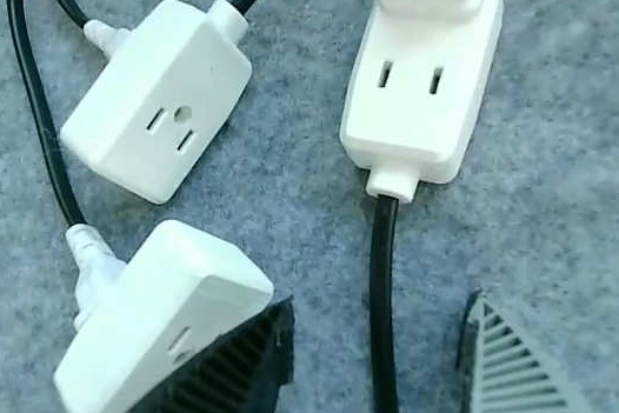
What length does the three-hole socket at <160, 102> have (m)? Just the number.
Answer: 0.064
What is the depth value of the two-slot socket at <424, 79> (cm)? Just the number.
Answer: 13.6
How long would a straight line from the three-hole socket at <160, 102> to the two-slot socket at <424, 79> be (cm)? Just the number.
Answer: 7.5
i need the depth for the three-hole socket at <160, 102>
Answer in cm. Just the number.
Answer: 15.3
